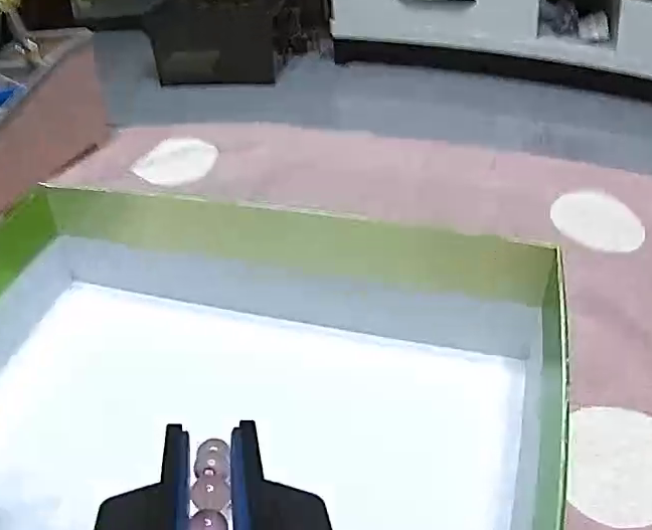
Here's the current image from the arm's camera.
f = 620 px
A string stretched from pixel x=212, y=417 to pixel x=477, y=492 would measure 5 inches.
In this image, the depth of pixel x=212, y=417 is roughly 11 inches.
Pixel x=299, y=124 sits 61 inches from the camera.
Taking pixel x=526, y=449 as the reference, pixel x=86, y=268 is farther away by 4 inches.
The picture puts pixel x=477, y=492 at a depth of 10 inches.
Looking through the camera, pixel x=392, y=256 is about 11 inches away.
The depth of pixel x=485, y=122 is 60 inches.
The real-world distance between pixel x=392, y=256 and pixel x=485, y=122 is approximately 53 inches.
